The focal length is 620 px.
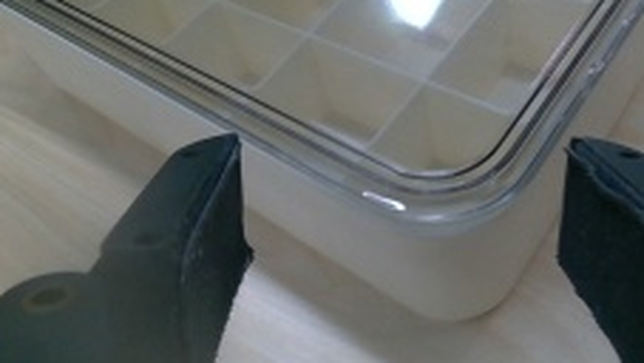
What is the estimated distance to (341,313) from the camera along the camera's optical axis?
0.23 m

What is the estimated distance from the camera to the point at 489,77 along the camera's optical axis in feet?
0.87

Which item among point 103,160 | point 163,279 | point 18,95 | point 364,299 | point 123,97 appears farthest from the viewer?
point 18,95

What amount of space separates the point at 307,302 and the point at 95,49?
121 millimetres

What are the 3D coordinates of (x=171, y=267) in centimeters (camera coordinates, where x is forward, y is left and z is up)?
(7.2, 1.7, -1.0)

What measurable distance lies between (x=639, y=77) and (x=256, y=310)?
7.10 inches

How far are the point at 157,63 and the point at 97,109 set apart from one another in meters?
0.13

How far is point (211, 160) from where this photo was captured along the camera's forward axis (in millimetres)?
93

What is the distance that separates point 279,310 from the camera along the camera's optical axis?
0.24m

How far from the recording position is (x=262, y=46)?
0.905 ft

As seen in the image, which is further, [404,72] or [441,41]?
[441,41]

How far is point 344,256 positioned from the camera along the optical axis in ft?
0.72

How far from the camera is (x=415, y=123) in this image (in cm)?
22.7

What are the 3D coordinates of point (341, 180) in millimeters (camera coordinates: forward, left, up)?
(166, -6, 1)

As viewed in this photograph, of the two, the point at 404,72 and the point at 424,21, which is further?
the point at 424,21

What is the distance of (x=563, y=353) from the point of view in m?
0.20

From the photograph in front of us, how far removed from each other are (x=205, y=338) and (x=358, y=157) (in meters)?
0.09

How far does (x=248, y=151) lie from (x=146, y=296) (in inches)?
4.78

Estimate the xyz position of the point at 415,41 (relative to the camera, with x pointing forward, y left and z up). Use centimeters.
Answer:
(28.8, -4.5, 6.7)

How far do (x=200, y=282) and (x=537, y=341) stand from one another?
0.531 ft

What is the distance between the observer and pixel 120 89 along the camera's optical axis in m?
0.25

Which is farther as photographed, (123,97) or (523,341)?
(123,97)

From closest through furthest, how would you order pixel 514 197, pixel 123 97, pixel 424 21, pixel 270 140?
pixel 514 197
pixel 270 140
pixel 123 97
pixel 424 21
